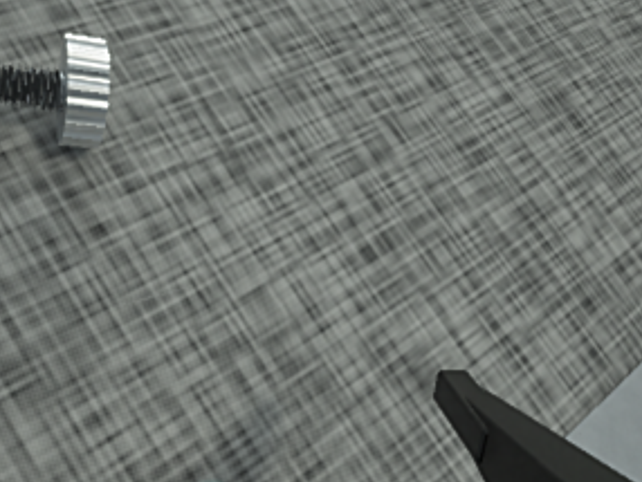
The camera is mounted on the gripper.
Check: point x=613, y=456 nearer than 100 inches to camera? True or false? True.
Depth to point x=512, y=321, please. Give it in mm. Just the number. 231
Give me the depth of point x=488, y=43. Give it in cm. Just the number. 29.1
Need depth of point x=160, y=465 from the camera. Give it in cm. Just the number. 15.3
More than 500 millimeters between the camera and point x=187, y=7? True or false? False.
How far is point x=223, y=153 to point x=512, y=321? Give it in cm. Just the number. 11.3
